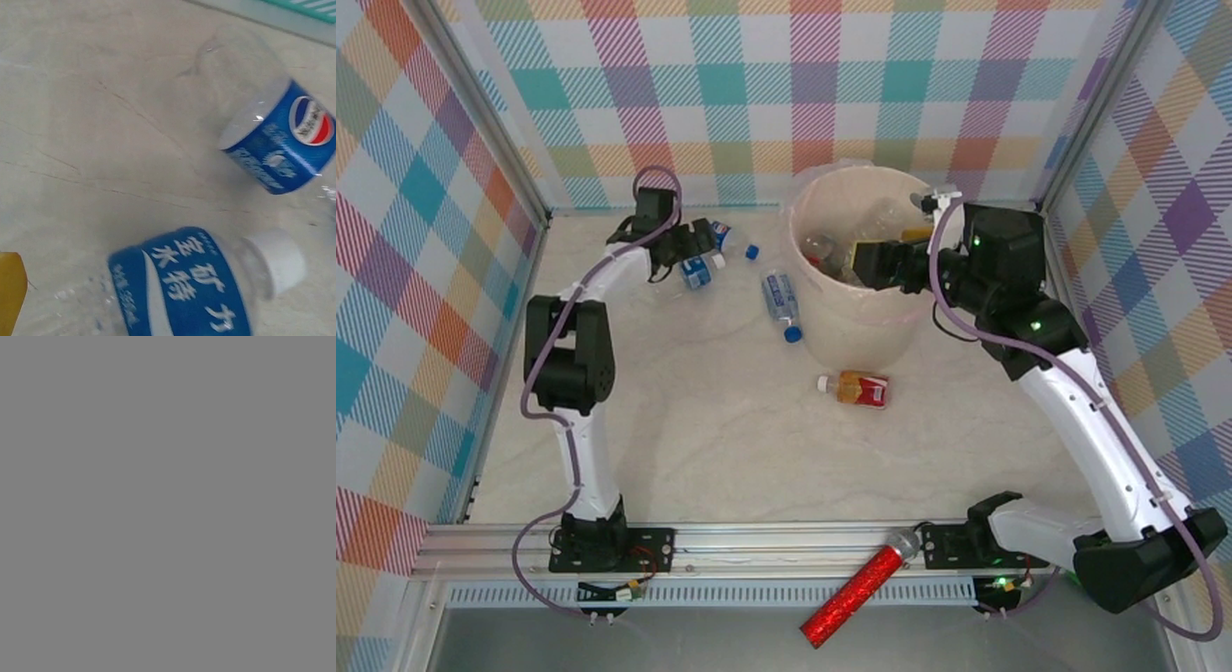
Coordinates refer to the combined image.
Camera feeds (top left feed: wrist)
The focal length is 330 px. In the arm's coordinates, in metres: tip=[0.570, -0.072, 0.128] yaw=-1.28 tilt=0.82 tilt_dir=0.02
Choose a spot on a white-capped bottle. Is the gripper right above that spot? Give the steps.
White-capped bottle: at (197, 287)
Where the gripper would land: (158, 267)
Error right in the image ≈ 0.015 m
Error up in the image ≈ -0.008 m
Image right, in the arm's axes = (cos(yaw), sin(yaw)) = (cos(-1.28), sin(-1.28)) = (0.287, -0.958)
Image up, in the arm's axes = (-sin(yaw), cos(yaw)) = (0.958, 0.287)
Move = error right · image right + error up · image up = 0.015 · (0.287, -0.958) + (-0.008) · (0.958, 0.287) = (-0.003, -0.017) m
New position = tip + move = (0.570, -0.072) + (-0.003, -0.017) = (0.567, -0.089) m
Distance to move = √((-0.003)² + (-0.017)²) = 0.017 m
Lined up (within 0.02 m)? 0.017 < 0.02, so yes
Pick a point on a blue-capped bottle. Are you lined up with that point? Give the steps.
Blue-capped bottle: at (290, 140)
Where the gripper would land: (158, 267)
Error right in the image ≈ 0.066 m
Error up in the image ≈ 0.059 m
Image right, in the arm's axes = (cos(yaw), sin(yaw)) = (cos(-1.28), sin(-1.28)) = (0.287, -0.958)
Image up, in the arm's axes = (-sin(yaw), cos(yaw)) = (0.958, 0.287)
Move = error right · image right + error up · image up = 0.066 · (0.287, -0.958) + 0.059 · (0.958, 0.287) = (0.075, -0.046) m
New position = tip + move = (0.570, -0.072) + (0.075, -0.046) = (0.645, -0.118) m
Distance to move = √(0.075² + (-0.046)²) = 0.088 m
Lined up (within 0.02 m)? 0.088 ≥ 0.02, so no
